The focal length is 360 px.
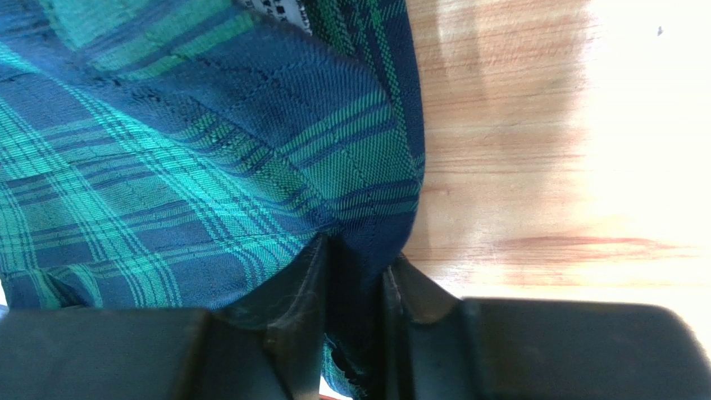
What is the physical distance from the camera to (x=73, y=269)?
21.5 cm

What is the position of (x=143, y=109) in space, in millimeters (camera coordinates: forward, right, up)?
(135, -80, 34)

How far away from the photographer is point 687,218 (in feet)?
0.338

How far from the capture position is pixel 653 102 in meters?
0.090

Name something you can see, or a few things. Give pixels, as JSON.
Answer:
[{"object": "white printed tag", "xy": [278, 8]}]

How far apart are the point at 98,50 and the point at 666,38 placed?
167 mm

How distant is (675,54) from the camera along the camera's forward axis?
0.272 ft

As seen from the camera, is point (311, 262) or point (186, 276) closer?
point (311, 262)

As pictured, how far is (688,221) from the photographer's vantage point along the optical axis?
0.104m

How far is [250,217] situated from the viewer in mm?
153

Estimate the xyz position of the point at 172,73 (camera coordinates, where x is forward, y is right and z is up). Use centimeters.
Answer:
(12.2, -6.3, 4.3)

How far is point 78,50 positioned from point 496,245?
0.166 meters

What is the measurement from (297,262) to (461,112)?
0.067 m

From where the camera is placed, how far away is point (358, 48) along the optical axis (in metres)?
0.105

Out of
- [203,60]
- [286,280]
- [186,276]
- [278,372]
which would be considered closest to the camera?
[278,372]

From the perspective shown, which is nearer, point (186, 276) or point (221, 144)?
point (221, 144)

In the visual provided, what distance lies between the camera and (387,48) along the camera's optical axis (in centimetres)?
10.3

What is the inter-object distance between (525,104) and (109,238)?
0.207 m
